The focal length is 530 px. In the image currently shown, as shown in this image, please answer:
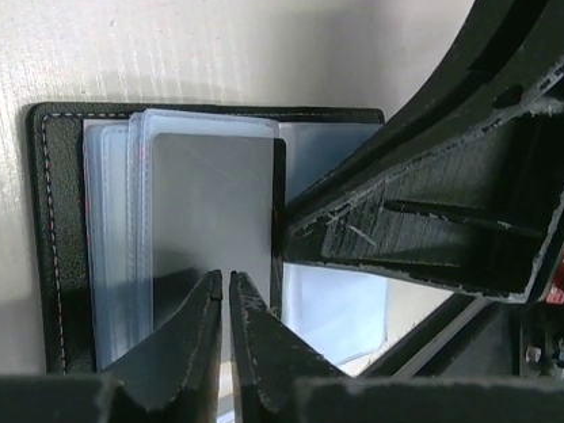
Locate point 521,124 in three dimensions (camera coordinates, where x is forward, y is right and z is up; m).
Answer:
(0.167, 0.071, 0.026)

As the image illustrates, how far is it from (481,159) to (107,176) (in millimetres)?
110

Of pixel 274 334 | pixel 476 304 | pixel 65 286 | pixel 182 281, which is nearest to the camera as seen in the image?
pixel 274 334

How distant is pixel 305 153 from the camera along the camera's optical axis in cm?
18.4

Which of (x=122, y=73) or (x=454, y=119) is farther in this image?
(x=454, y=119)

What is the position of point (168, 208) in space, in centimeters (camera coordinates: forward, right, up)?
(13.6, -2.9, 0.1)

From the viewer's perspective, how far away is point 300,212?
6.59 inches

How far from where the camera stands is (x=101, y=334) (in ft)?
0.42

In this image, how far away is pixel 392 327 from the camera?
0.866 ft

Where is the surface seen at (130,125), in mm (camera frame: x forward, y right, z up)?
(126, -36, 21)

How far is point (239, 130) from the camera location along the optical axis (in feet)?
0.50

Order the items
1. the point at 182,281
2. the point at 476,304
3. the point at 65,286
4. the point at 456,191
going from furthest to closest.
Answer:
the point at 476,304, the point at 456,191, the point at 182,281, the point at 65,286

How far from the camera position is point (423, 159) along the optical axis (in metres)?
0.16

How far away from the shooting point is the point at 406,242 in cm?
17.1

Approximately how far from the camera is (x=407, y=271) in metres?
0.17

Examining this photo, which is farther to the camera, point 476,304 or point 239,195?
point 476,304

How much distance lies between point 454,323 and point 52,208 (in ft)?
0.90

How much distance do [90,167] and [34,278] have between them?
0.03 m

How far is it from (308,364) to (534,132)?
121 millimetres

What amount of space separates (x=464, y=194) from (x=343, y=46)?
77 mm

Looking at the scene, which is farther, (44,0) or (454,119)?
(454,119)

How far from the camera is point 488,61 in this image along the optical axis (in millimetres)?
169
